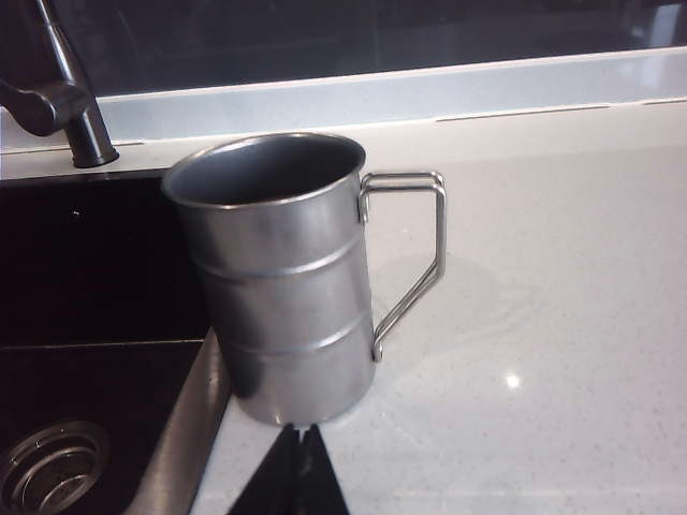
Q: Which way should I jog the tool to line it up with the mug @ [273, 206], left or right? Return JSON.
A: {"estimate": "left"}
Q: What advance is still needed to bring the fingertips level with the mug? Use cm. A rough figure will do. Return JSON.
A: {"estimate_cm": 8}
